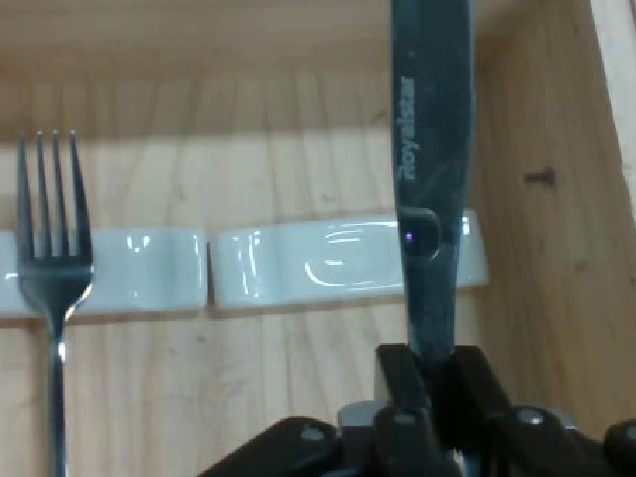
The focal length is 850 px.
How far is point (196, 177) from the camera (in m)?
0.364
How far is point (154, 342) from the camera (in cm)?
34.2
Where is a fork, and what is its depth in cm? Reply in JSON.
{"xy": [54, 268], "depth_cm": 33.1}
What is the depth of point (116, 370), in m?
0.338
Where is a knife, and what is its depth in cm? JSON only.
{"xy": [429, 113], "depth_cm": 16.5}
